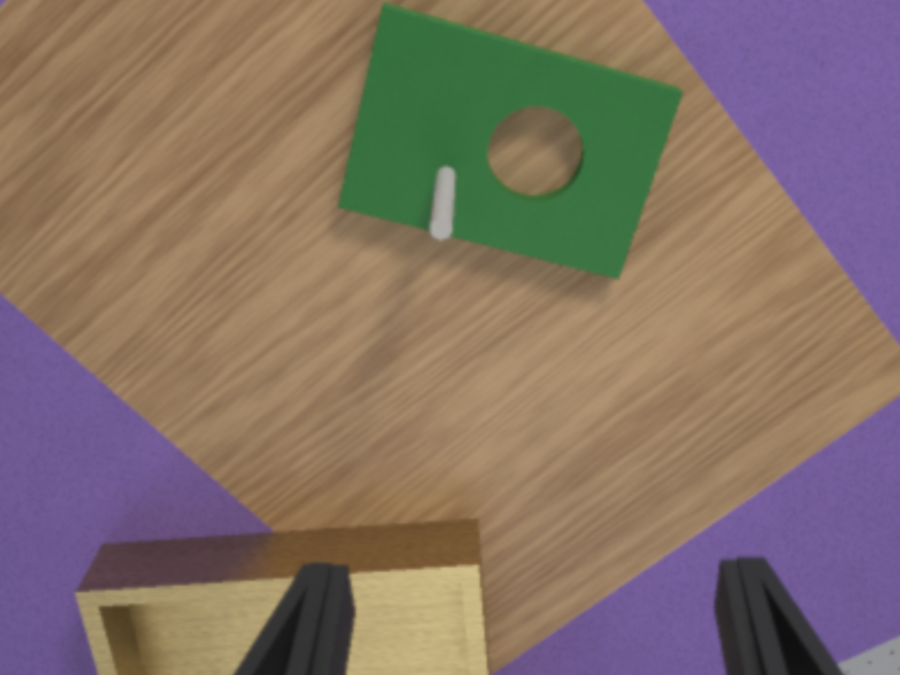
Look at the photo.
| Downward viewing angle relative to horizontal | 66° |
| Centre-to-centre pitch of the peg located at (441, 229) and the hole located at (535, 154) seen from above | 3.8 centimeters |
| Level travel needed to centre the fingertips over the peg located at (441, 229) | 2.9 centimeters |
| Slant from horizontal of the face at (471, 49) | 0° |
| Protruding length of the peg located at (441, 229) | 7.0 centimeters |
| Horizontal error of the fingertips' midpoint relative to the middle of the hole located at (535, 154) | 2.0 centimeters |
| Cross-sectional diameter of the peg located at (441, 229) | 0.8 centimeters |
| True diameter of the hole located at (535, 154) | 4.0 centimeters |
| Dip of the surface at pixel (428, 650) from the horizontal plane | 0° |
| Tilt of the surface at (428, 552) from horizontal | 90° |
